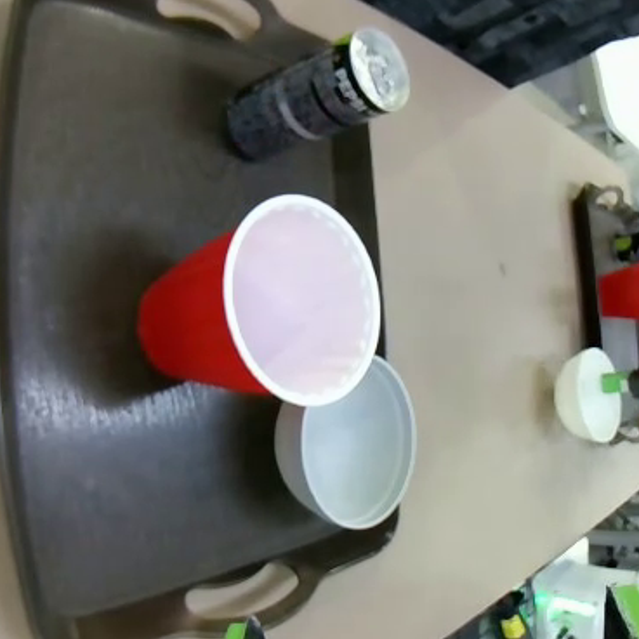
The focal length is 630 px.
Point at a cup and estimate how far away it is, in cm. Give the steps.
Pixel: (271, 311)
Edges: (168, 271), (379, 317)
Apparent size = sqrt((379 - 168)**2 + (317 - 271)**2) = 216 px
Physical size ~ 11.4 cm
Depth = focal length * physical size / apparent size = 630 * 11.4 / 216 = 33.2 cm
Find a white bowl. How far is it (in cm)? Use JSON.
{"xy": [348, 450], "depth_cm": 44.5}
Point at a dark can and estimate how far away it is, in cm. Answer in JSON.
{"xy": [351, 82], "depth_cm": 35.0}
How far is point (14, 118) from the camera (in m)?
0.275
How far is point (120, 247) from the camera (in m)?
0.338
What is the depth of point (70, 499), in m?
0.307
